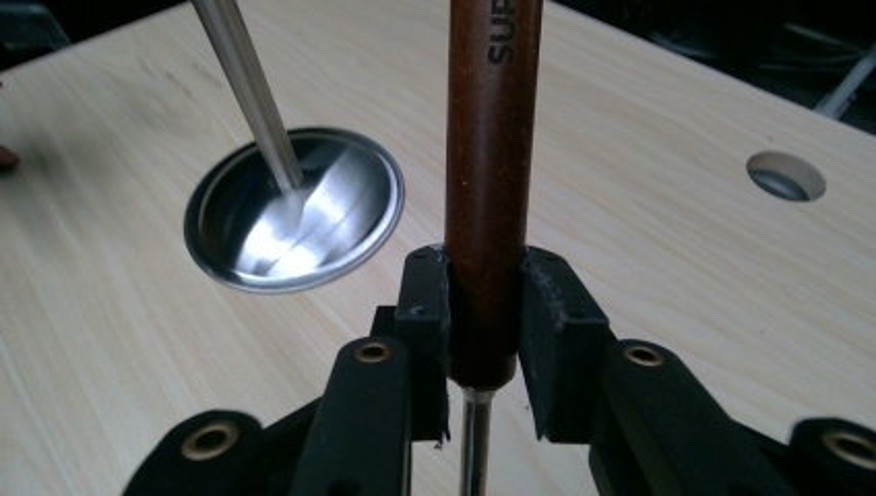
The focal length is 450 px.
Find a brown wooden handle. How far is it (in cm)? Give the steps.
Location: (494, 25)
Edge pixels: (447, 193), (528, 195)
Apparent size = √((528 - 447)² + (195 - 193)²) = 81 px
Real size ≈ 1.5 cm
Depth = focal length · real size / apparent size = 450 · 1.5 / 81 = 8.3 cm
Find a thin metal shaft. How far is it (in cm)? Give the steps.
Location: (251, 100)
Edge pixels: (237, 97), (267, 84)
Apparent size = √((267 - 237)² + (97 - 84)²) = 33 px
Real size ≈ 1.7 cm
Depth = focal length · real size / apparent size = 450 · 1.7 / 33 = 23.2 cm
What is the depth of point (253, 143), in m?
0.34
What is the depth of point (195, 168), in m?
0.33
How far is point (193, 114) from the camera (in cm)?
37.0
